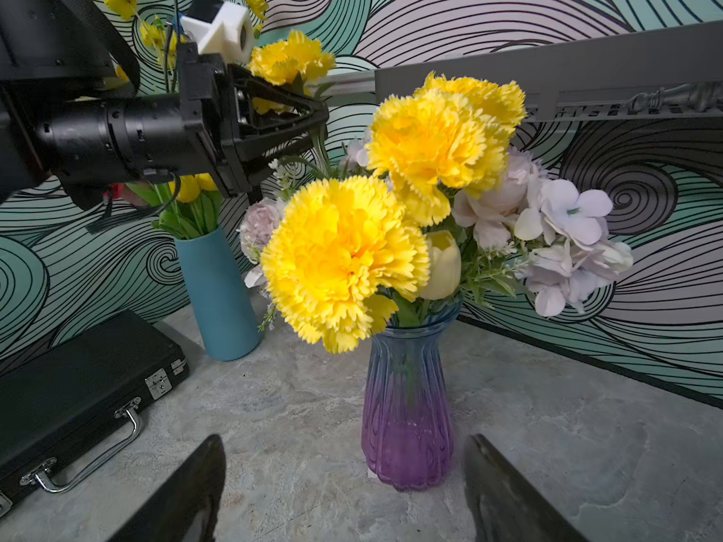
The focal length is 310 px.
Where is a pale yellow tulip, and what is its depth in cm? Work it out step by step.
Position in the image: (442, 264)
Opposite edges: (437, 299), (447, 231)
Span in the image = √((447 - 437)² + (299 - 231)²) = 69 px
Physical span ≈ 4.1 cm
Distance from the camera = focal length × physical span / span in the image = 310 × 4.1 / 69 = 18.4 cm
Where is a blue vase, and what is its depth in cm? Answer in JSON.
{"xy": [217, 298], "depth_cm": 50.7}
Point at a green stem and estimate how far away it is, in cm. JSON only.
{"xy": [319, 143], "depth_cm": 26.7}
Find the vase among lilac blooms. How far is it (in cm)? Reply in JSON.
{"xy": [409, 403], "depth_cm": 30.5}
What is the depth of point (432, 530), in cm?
32.7
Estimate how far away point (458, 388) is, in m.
0.471
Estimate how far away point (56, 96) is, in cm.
21.8
